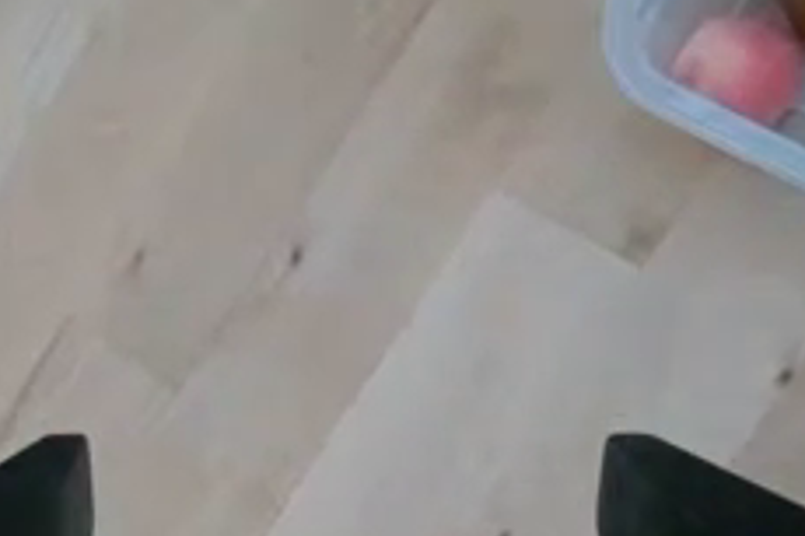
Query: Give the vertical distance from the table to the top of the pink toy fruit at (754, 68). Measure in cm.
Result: 3.1
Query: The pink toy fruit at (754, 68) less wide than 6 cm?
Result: Yes.
